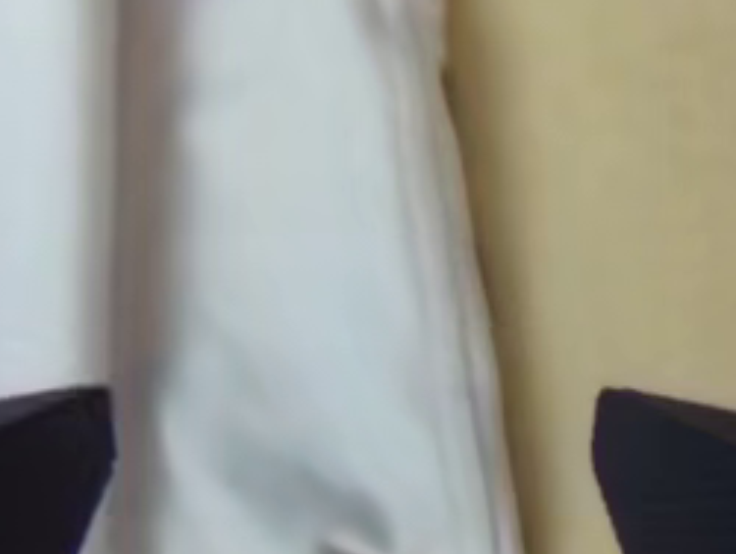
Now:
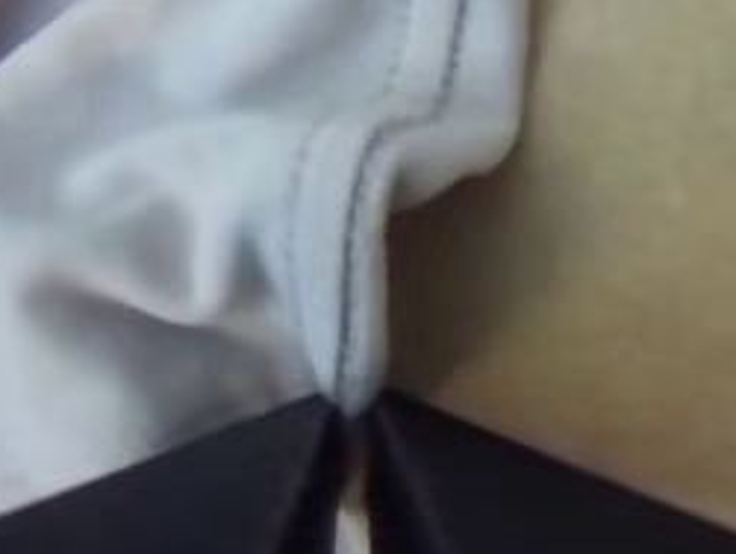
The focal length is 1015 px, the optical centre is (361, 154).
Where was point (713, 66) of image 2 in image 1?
[595, 281]
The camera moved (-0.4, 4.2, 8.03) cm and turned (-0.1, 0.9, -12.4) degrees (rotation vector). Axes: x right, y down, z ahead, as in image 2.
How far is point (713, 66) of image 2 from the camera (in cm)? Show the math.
Same point in image 1: (595, 281)
Lens distortion: too large to triangulate
Depth ≈ 10.7 cm
